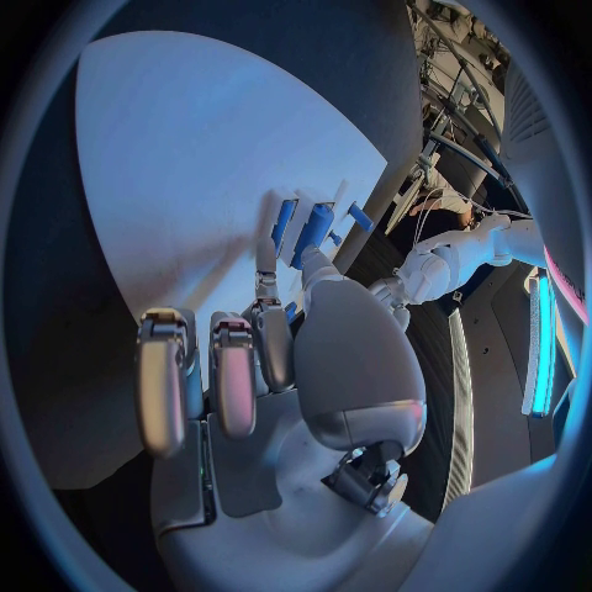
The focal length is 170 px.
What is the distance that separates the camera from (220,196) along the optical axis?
0.287 feet

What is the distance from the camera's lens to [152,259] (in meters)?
0.07

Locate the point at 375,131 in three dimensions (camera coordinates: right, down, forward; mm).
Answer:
(109, -170, 159)

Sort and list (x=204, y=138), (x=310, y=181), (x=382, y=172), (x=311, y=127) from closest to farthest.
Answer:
(x=204, y=138) < (x=311, y=127) < (x=310, y=181) < (x=382, y=172)

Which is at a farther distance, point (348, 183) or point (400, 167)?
point (400, 167)

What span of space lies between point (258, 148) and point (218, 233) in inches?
2.03

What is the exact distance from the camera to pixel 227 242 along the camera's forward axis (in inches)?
4.56

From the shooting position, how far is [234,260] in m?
0.14

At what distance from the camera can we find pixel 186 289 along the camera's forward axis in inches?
4.34

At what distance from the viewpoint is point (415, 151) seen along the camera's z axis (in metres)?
0.35

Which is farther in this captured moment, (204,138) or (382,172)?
(382,172)

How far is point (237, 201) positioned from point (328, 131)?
91 millimetres

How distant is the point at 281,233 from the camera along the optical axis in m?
0.14

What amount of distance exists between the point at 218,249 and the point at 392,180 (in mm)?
478

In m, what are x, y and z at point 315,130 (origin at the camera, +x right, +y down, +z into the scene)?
(0.018, -0.101, 0.102)

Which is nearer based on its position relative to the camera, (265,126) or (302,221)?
(265,126)

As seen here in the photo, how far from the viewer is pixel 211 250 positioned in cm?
10.8

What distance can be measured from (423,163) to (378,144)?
131.0 cm

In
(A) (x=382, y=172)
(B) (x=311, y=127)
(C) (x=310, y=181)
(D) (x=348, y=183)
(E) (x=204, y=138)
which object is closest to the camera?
(E) (x=204, y=138)

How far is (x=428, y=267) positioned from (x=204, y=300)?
15.30 inches

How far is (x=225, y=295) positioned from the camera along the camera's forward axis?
156 millimetres

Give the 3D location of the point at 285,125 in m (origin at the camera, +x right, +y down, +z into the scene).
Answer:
(-0.004, -0.087, 0.085)

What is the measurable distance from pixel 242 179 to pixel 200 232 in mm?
37
